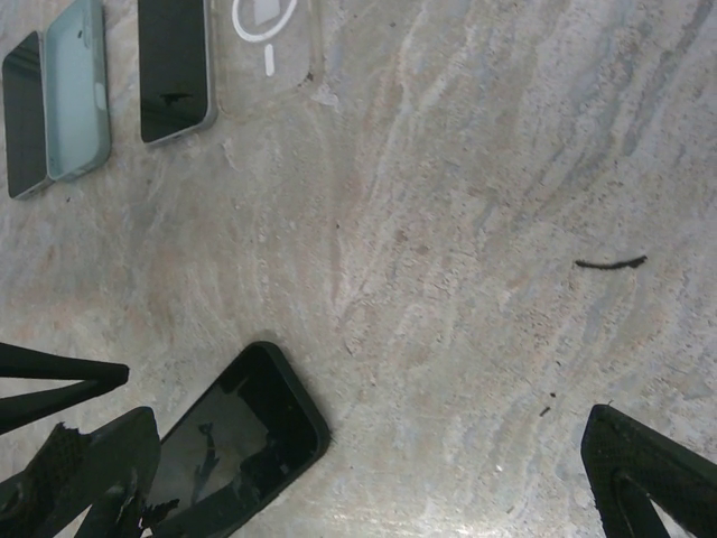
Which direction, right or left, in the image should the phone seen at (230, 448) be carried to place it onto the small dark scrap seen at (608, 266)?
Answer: right
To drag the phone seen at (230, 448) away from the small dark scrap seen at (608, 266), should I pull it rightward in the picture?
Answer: no
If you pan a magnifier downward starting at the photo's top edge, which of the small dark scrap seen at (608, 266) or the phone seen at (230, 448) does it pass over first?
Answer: the small dark scrap
